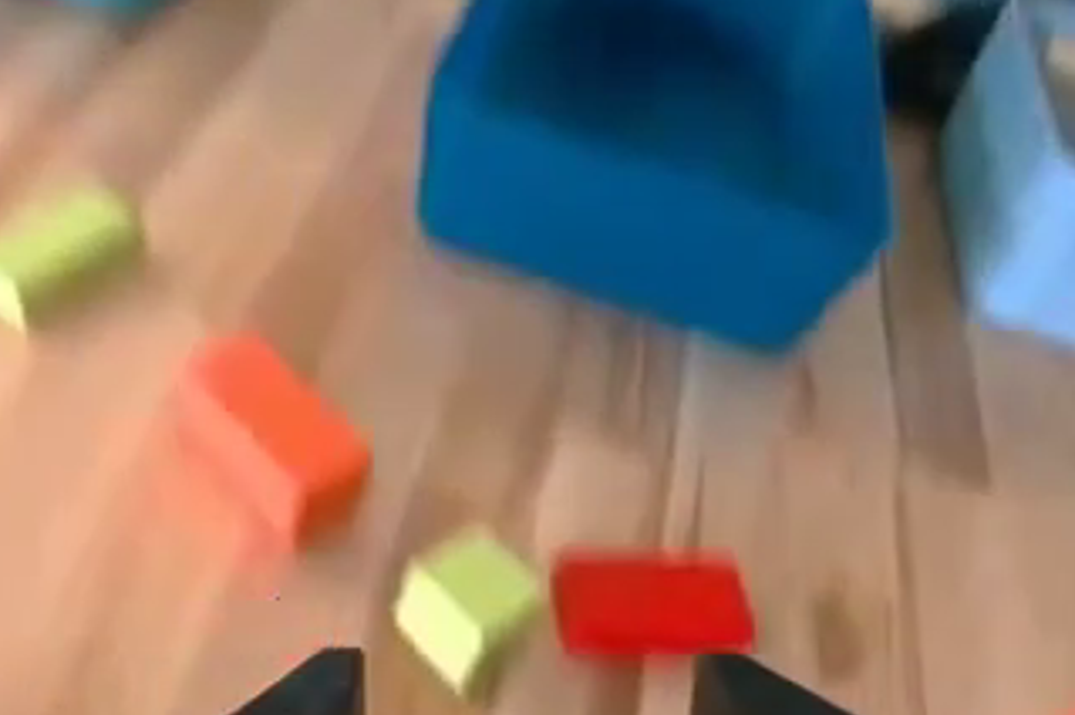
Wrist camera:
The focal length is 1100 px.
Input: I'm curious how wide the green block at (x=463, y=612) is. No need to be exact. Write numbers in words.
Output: thirty-eight millimetres
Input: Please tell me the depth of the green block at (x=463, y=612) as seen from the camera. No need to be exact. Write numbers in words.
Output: two hundred ninety-nine millimetres
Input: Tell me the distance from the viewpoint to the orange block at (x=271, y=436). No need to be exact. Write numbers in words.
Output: three hundred twenty-two millimetres
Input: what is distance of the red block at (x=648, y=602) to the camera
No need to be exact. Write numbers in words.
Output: three hundred thirty-nine millimetres
